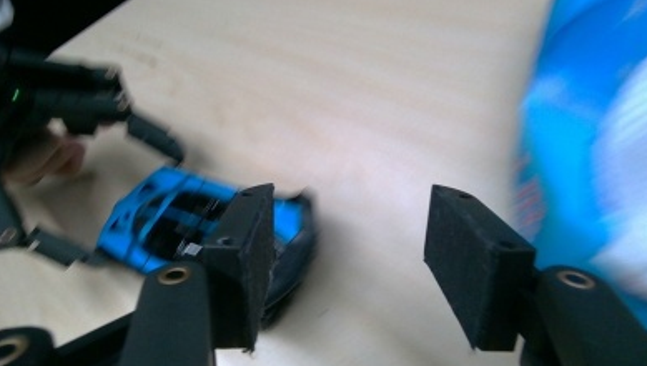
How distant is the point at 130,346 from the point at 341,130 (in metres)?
0.204

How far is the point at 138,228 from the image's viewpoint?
8.05 inches

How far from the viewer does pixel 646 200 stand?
10.5 cm

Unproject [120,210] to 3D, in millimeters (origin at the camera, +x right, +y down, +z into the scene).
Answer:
(-126, 17, 219)

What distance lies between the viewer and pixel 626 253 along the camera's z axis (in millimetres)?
102

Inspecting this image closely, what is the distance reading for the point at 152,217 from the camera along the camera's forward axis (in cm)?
20.7

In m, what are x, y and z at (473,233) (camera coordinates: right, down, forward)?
(0.032, 0.011, 0.078)

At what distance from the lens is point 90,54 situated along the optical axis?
419 mm

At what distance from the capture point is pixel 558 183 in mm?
121

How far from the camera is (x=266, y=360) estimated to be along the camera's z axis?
168 millimetres

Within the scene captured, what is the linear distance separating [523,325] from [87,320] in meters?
0.227

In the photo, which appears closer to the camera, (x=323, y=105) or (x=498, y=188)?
(x=498, y=188)

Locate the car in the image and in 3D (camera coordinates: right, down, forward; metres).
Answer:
[188,227], at (-0.074, 0.024, 0.195)

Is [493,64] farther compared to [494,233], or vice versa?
[493,64]

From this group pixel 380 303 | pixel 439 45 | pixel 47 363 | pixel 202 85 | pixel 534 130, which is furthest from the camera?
pixel 202 85

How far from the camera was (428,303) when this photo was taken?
165 millimetres

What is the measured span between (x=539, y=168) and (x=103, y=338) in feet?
0.463

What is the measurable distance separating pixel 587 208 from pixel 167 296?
11.9cm

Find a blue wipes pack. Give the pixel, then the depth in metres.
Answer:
(596, 152), 0.121 metres
